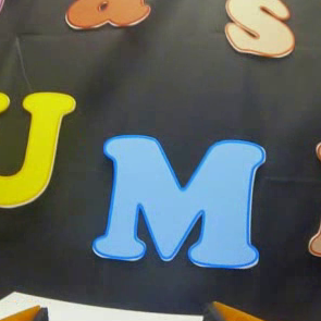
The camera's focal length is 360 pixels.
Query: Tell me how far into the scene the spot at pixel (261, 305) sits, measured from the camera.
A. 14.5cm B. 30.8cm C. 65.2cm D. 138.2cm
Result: C
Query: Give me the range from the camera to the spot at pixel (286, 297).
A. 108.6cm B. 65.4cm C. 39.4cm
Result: B
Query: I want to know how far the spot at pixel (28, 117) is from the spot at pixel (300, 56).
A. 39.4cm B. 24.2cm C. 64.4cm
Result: C
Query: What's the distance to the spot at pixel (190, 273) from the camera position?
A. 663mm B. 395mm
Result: A
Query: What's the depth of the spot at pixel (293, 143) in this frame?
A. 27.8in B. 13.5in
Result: A
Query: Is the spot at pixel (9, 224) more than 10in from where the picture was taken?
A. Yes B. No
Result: A
